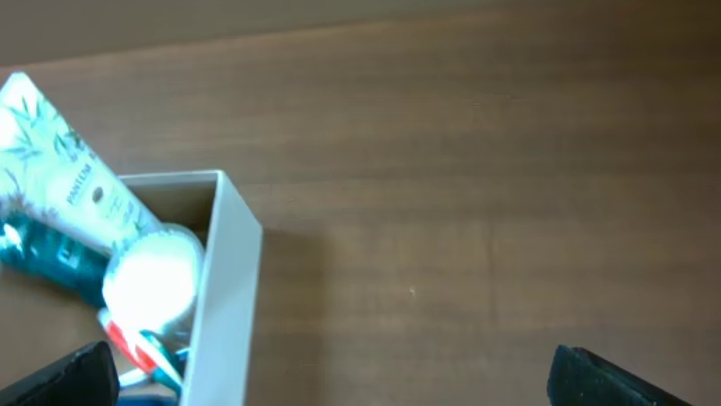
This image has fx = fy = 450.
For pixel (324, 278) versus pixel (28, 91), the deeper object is pixel (324, 278).
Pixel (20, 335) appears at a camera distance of 35.6 cm.
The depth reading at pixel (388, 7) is 55.2 cm.
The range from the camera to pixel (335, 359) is 36.9 cm.
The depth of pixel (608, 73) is 48.2 cm.
